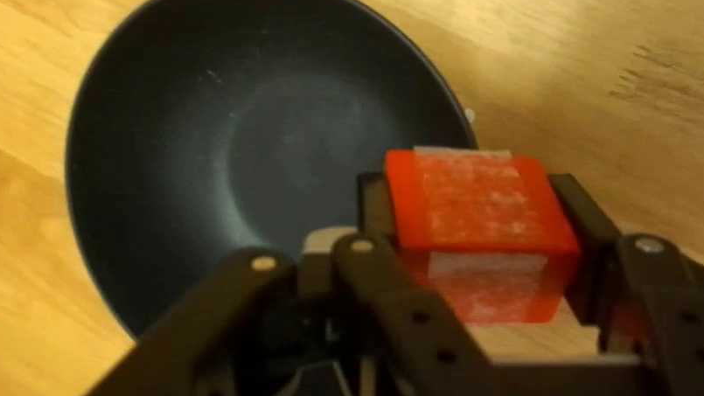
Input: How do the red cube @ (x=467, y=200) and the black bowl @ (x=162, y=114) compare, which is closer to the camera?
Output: red cube
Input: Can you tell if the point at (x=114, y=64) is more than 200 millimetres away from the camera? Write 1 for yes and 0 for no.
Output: 1
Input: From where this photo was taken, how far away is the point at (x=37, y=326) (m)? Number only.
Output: 0.386
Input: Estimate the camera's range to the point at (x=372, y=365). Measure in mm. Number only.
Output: 103
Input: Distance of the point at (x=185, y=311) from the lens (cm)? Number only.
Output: 10.4
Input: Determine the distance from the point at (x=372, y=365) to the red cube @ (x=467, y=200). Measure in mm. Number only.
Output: 59
